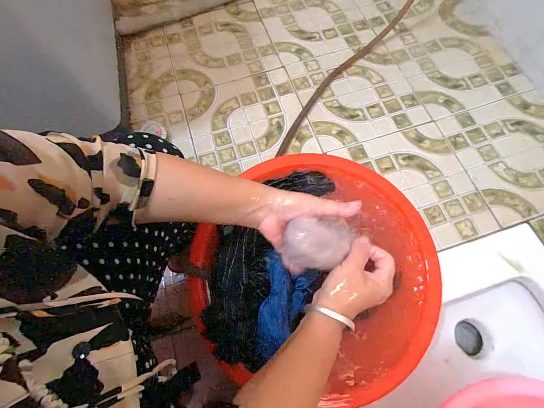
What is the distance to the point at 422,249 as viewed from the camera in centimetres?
46.0

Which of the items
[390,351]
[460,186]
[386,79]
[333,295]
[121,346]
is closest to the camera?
[121,346]

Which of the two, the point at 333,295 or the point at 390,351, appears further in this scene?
the point at 390,351

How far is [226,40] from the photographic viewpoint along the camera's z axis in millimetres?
804

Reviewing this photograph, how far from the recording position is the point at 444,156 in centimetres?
63.7

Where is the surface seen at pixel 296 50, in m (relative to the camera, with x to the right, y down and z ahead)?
(0.072, -0.445, 0.757)

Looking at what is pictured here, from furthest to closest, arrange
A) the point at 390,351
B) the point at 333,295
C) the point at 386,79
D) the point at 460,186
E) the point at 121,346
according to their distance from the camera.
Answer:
the point at 386,79 → the point at 460,186 → the point at 390,351 → the point at 333,295 → the point at 121,346

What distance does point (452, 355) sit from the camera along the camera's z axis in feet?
1.993

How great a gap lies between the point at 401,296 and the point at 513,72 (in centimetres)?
70.5

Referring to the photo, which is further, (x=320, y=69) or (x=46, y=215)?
(x=320, y=69)

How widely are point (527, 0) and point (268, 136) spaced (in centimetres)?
82.4

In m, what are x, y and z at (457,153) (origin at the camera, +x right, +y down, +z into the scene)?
(0.454, -0.125, 0.639)

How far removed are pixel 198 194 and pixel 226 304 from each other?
0.208 meters

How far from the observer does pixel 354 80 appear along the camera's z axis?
2.356 feet

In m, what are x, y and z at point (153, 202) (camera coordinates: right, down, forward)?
(-0.133, -0.002, 0.292)

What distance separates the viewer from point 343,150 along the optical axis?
2.131 ft

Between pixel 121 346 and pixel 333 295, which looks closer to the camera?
pixel 121 346

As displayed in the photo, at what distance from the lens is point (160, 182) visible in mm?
287

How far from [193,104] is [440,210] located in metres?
0.674

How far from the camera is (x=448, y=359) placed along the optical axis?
60.2cm

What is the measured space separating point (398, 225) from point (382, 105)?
0.374 m

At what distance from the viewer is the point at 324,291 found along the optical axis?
11.77 inches

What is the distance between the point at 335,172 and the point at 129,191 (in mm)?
361
